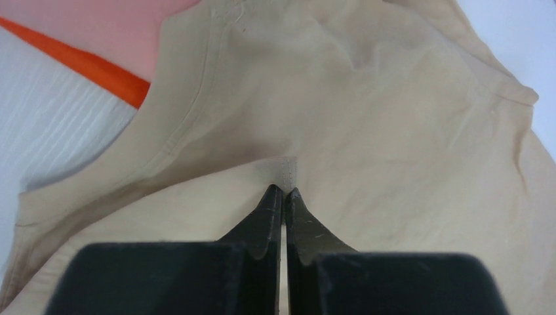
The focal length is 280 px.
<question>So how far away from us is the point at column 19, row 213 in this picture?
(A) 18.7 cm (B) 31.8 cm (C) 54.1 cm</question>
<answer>A</answer>
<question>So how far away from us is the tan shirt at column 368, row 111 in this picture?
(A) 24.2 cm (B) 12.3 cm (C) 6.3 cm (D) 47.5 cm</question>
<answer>A</answer>
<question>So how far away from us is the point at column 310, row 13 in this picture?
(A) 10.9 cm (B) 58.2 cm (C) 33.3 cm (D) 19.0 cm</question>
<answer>D</answer>
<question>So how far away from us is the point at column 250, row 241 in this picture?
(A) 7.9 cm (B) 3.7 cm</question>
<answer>A</answer>
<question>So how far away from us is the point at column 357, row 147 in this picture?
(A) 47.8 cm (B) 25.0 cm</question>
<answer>B</answer>
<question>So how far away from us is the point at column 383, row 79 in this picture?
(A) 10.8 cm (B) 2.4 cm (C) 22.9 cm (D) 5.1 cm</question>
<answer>C</answer>
